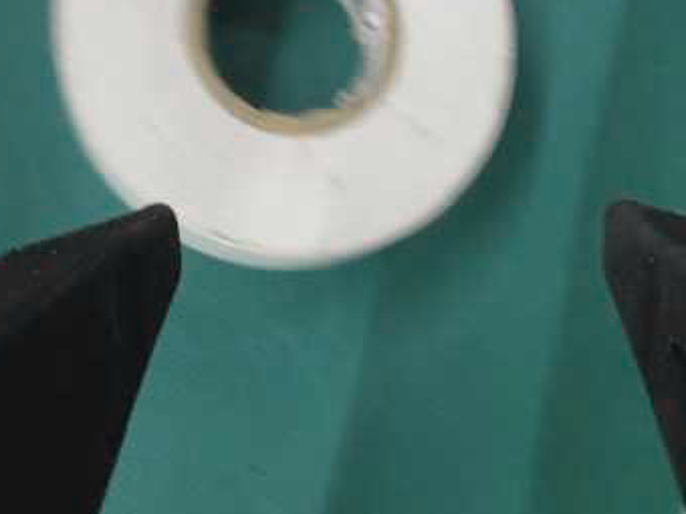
1. The spot at pixel <348, 283> to the spot at pixel <291, 220>, how far? In inches, please.
Estimated: 1.0 in.
2. What's the range from the camera to the spot at pixel <527, 71>? In inches, please.
Its depth is about 9.5 in.
3. what's the real distance the spot at pixel <424, 293> to the spot at pixel <527, 71>
In inches, please.
1.8 in
4. The spot at pixel <348, 283> is how far from the camera? In inches, please.
9.1 in or so.
5. What depth would a depth sensor at the camera report for the spot at pixel <424, 293>? In inches, please.
9.1 in from the camera.
6. Could you work out the distance between the spot at pixel <339, 398> and the spot at pixel <551, 182>? In inches, please.
Approximately 2.2 in.
7. Can you tell how far the spot at pixel <551, 182> is from the camera? In inches, please.
The spot at pixel <551, 182> sits about 9.4 in away.
